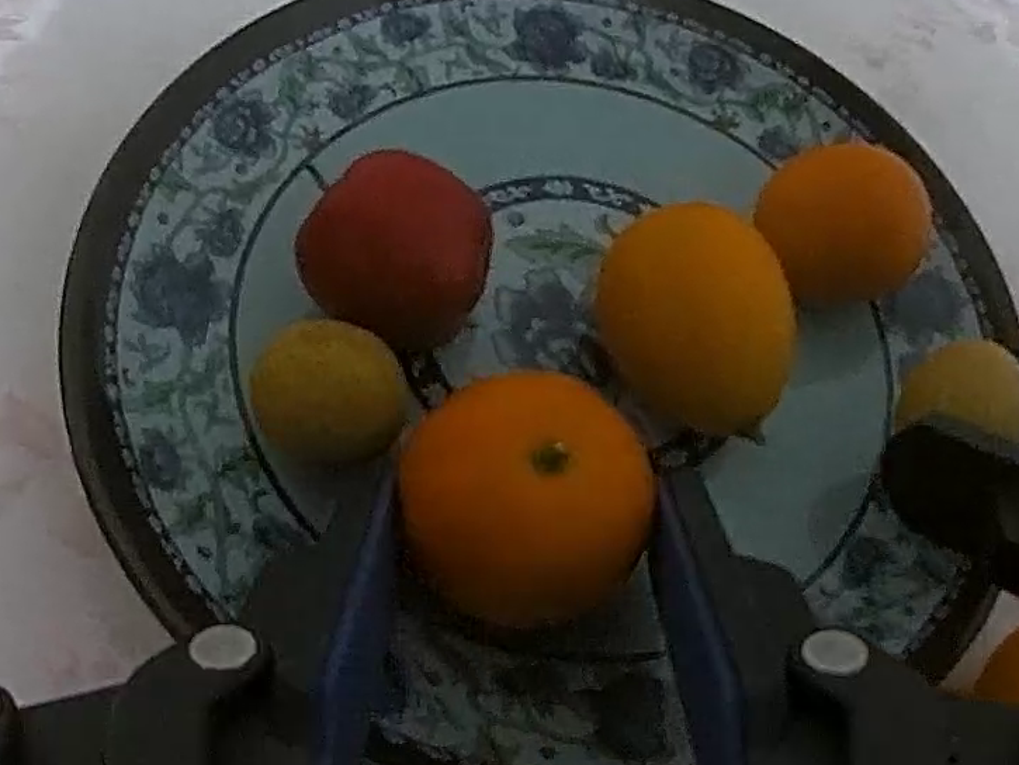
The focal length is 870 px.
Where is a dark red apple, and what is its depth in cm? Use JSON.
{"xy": [394, 252], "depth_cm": 12.7}
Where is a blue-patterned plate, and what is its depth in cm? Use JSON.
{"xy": [589, 100], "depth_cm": 18.9}
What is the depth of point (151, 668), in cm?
7.2
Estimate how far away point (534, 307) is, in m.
0.16
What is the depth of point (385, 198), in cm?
12.9
